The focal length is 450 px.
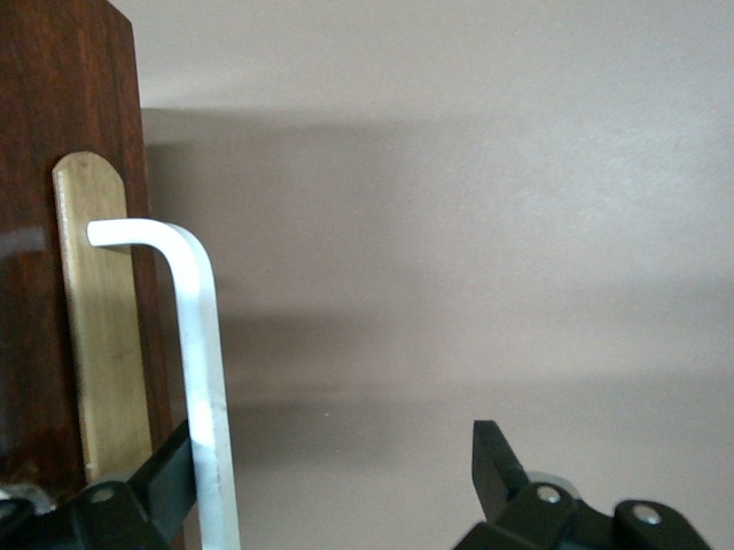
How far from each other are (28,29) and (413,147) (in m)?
0.186

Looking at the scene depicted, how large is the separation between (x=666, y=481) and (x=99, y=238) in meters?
0.317

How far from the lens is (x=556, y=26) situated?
25.5 centimetres

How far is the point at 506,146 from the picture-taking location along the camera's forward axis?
0.858 ft

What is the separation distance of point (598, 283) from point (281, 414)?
20.9 cm

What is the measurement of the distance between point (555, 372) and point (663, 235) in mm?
101

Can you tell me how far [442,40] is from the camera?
262mm

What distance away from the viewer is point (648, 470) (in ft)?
0.858

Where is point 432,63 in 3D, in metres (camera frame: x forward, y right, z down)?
(0.264, 0.037, -0.129)

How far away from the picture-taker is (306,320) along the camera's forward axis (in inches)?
10.98

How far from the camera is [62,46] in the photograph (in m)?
0.144

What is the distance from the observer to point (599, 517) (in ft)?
0.347

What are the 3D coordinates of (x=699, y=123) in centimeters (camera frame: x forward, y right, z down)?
(25.0, 18.6, -8.9)

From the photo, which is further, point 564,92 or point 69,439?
point 564,92

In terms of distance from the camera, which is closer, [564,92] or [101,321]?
[101,321]

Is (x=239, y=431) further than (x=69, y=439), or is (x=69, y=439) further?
(x=239, y=431)

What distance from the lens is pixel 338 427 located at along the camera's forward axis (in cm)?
28.0
